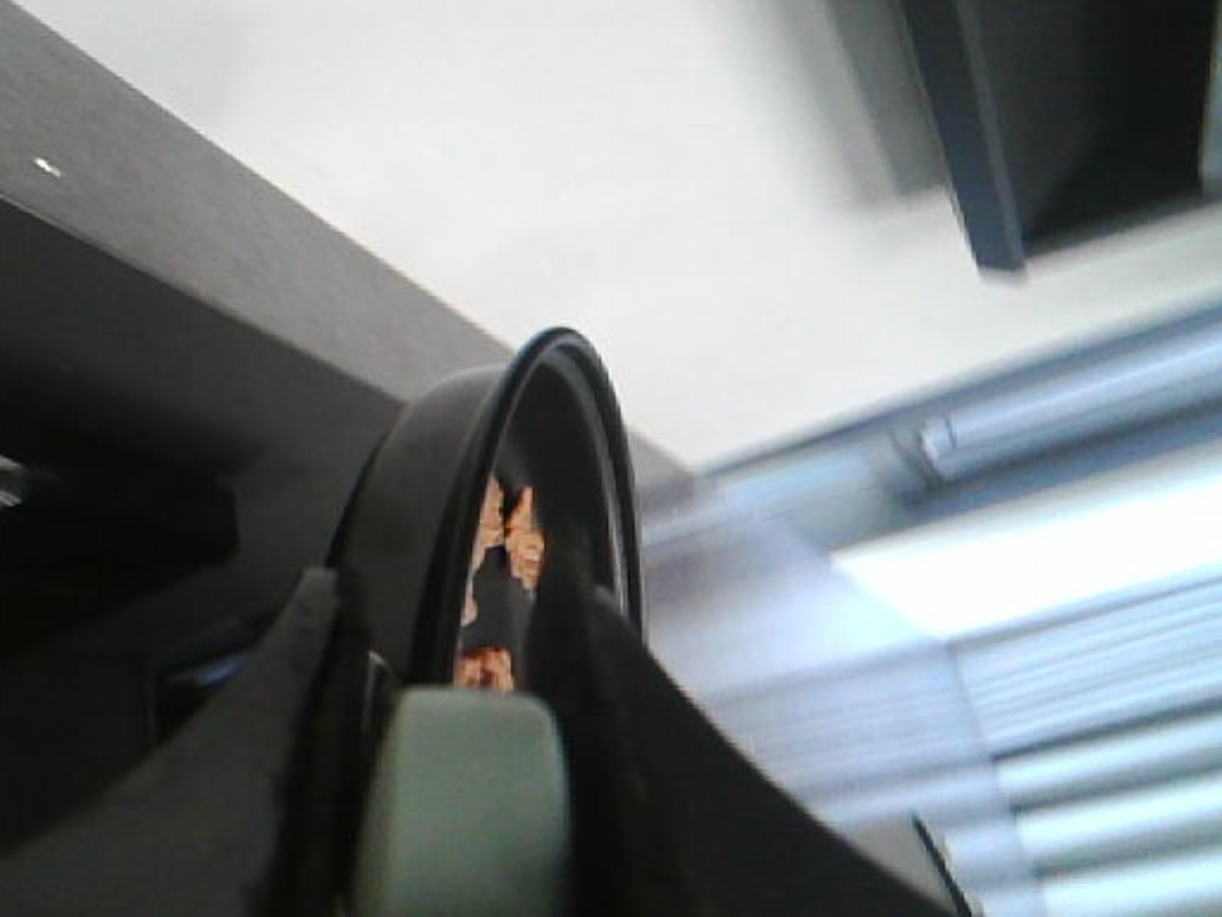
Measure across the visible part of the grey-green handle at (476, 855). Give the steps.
Actual size: about 1.5 cm
Edges: (356, 852), (566, 858)
Apparent size = sqrt((566 - 356)^2 + (858 - 852)^2) = 210 px
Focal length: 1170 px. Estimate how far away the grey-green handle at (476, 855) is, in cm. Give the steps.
Distance from the camera = focal length * actual size / apparent size = 1170 * 1.5 / 210 = 8.4 cm
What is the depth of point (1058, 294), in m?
0.913
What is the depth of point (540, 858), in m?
0.086
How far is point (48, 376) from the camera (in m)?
0.412
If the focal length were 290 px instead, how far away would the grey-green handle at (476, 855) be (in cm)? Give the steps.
Distance from the camera = focal length * actual size / apparent size = 290 * 1.5 / 210 = 2.1 cm
